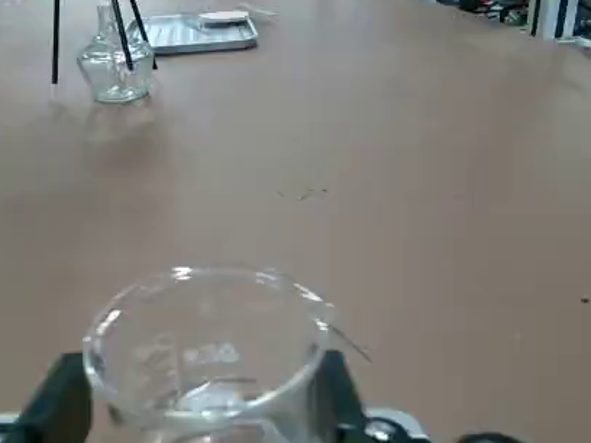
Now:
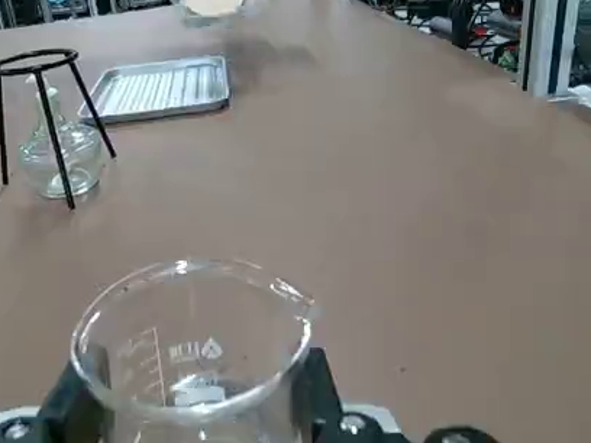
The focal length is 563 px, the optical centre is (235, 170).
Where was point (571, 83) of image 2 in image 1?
[575, 31]
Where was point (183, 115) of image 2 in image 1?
[214, 51]
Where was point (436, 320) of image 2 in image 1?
[482, 170]
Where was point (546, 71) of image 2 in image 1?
[554, 18]
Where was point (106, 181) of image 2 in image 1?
[152, 96]
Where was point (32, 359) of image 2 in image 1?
[125, 195]
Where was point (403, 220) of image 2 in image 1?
[439, 114]
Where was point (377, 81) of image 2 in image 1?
[394, 32]
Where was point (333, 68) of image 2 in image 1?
[350, 23]
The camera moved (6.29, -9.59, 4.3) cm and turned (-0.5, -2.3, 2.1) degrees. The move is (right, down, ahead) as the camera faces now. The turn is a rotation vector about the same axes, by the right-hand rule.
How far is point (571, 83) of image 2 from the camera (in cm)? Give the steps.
In image 1: (575, 31)
Lens distortion: small
Without the rotation = (575, 31) rotated by (0.5, 2.3, -2.1) degrees = (602, 9)
Shift in y = 9 − 83 = -74 px
Pixels from centre = 9 − 170 = -161 px
Depth = (focal length × move down − pixels from centre × move ahead) / shift = (563 × (-9.59) − (-161) × 4.3) / (-74) = (-5399.17 − (-692.3)) / (-74) = -4706.87 / (-74) = 63.6 cm
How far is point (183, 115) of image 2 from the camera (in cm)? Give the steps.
In image 1: (214, 51)
Lens distortion: small
Without the rotation = (214, 51) rotated by (0.5, 2.3, -2.1) degrees = (232, 46)
Shift in y = 46 − 115 = -69 px
Pixels from centre = 46 − 170 = -124 px
Depth = (focal length × move down − pixels from centre × move ahead) / shift = (563 × (-9.59) − (-124) × 4.3) / (-69) = (-5399.17 − (-533.2)) / (-69) = -4865.97 / (-69) = 70.5 cm
